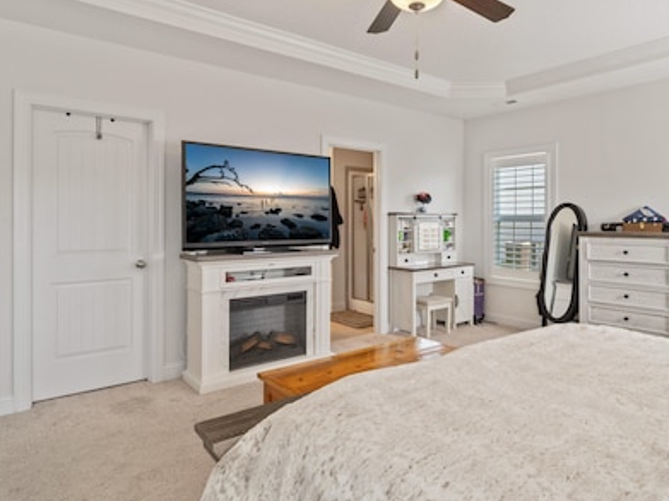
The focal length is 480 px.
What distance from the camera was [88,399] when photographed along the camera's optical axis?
11.5 feet

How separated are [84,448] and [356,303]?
3.96 metres

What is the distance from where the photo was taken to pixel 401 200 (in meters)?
5.28

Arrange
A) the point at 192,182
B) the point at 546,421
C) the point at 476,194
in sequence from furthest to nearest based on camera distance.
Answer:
the point at 476,194, the point at 192,182, the point at 546,421

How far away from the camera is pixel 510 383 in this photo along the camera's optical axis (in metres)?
1.60

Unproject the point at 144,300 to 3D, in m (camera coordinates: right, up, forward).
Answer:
(-1.44, -0.36, 3.83)

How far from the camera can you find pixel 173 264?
3.87 metres

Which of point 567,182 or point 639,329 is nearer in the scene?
point 639,329

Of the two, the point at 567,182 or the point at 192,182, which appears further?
the point at 567,182

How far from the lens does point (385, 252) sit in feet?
17.1

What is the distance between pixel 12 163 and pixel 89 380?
159 cm

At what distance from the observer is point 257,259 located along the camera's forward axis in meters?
3.75

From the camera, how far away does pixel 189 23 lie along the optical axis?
10.1 ft

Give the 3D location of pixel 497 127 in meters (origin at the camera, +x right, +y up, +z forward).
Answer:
(1.94, 1.47, 5.40)

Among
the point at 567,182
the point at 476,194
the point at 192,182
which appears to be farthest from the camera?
the point at 476,194

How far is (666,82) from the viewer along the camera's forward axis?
393cm

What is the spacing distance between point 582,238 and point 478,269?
5.32 feet

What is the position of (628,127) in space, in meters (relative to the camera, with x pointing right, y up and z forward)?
(2.81, 1.17, 4.24)

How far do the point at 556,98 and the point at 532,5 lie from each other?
2025 mm

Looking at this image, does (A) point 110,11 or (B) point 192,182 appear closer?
(A) point 110,11

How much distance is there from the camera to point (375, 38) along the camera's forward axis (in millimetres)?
3472

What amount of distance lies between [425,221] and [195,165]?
8.92 ft

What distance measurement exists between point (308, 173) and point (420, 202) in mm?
1705
